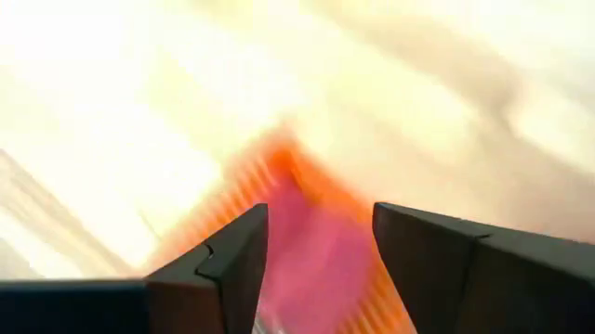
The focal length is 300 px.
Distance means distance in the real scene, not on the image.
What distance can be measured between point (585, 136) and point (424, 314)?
0.205 m

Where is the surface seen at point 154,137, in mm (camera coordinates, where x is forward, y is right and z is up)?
(225, -105, 21)

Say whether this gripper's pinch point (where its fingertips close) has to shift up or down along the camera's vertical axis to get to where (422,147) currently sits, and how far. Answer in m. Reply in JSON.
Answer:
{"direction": "up", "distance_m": 0.031}

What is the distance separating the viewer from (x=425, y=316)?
7.6 centimetres

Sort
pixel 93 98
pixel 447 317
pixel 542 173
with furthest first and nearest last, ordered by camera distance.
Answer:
1. pixel 93 98
2. pixel 542 173
3. pixel 447 317

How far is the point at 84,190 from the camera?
222 millimetres

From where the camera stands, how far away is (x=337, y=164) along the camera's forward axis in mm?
208

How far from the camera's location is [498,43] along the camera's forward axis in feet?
0.701

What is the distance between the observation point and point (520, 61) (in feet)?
0.688

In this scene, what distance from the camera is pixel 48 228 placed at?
0.721ft

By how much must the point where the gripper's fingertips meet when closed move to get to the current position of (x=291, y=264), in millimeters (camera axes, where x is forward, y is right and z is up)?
(89, -14, -46)

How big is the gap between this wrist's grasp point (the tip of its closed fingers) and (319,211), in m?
0.094

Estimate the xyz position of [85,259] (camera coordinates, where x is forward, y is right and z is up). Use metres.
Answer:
(0.213, -0.149, -0.067)

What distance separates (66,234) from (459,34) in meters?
0.320

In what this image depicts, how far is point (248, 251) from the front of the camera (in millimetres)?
75

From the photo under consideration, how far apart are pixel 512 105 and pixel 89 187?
1.007 ft

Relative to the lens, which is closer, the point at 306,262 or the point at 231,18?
the point at 306,262

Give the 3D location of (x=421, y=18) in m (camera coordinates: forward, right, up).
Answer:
(0.223, 0.093, 0.110)

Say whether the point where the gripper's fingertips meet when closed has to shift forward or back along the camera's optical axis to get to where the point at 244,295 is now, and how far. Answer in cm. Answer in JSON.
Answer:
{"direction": "back", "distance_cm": 3.6}

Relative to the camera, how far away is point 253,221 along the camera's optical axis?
8.7 cm

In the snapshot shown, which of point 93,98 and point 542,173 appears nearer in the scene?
point 542,173

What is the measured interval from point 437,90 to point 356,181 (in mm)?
87

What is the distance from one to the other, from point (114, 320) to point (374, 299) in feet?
0.595

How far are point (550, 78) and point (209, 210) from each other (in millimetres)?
252

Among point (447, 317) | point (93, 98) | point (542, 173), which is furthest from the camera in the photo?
point (93, 98)

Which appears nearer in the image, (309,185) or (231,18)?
(309,185)

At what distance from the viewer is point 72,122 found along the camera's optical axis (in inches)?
9.23
